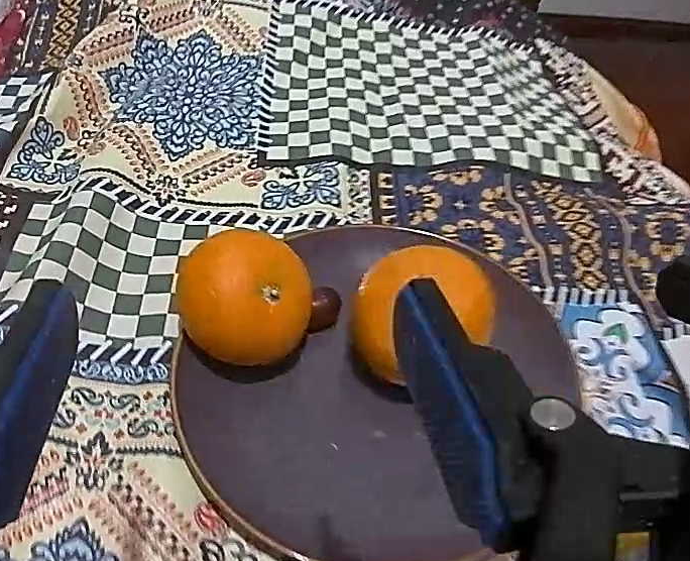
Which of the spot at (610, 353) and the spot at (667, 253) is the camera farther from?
I'd go with the spot at (667, 253).
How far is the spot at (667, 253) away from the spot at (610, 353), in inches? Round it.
Around 5 inches.
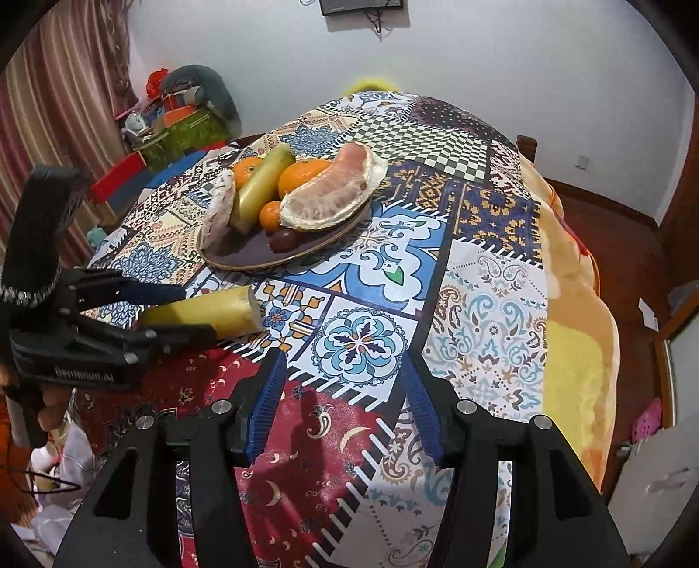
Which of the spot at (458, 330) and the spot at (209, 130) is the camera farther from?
I'd go with the spot at (209, 130).
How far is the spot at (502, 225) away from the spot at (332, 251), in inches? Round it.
Around 7 inches.
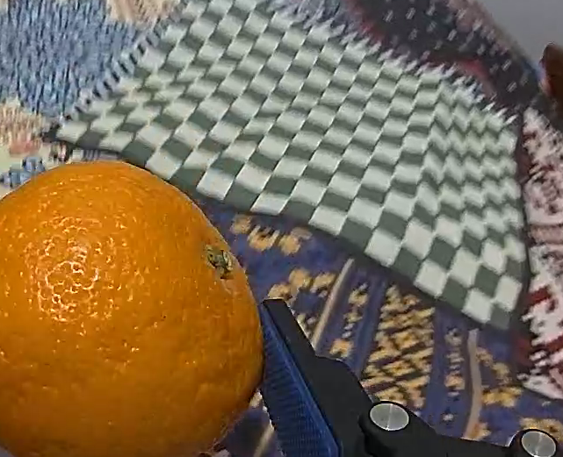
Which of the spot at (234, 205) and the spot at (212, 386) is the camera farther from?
I'd go with the spot at (234, 205).
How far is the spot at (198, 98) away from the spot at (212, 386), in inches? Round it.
Around 10 inches.
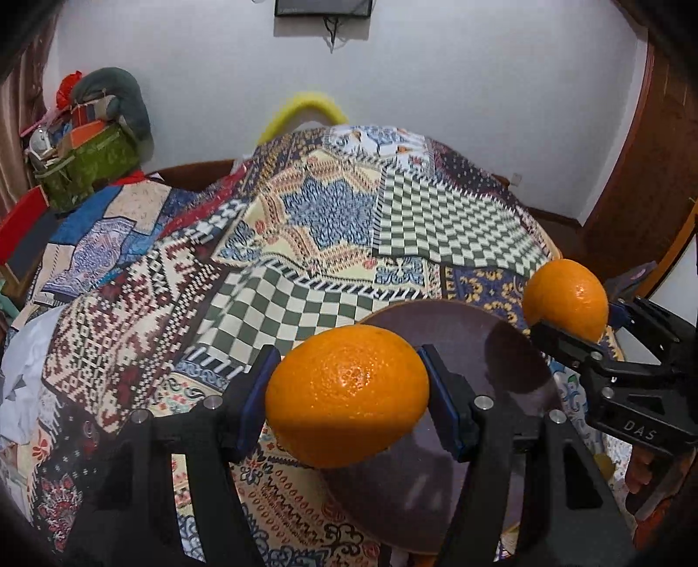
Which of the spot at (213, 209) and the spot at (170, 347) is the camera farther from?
I'd go with the spot at (213, 209).
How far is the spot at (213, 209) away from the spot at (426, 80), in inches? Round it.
Around 46 inches.
